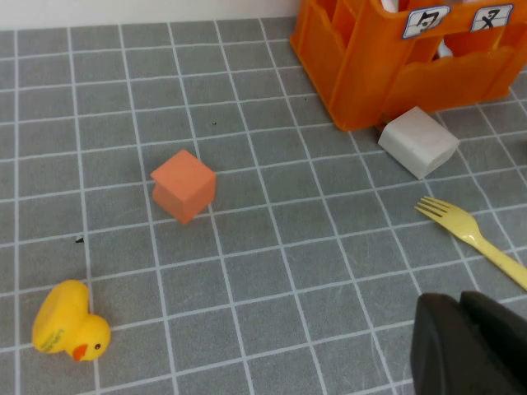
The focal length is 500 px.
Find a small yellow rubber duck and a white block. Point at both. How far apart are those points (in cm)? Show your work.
Small yellow rubber duck: at (71, 322), depth ≈ 31.3 cm
White block: at (419, 141), depth ≈ 44.6 cm
Gap across the image ≈ 29.0 cm
Depth gap = 44.6 - 31.3 = 13.3 cm
Distance = √(gap across the image² + depth gap²) = √(29.0² + 13.3²) = 31.9 cm
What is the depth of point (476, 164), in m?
0.488
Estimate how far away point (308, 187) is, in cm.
44.0
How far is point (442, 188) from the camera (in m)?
0.466
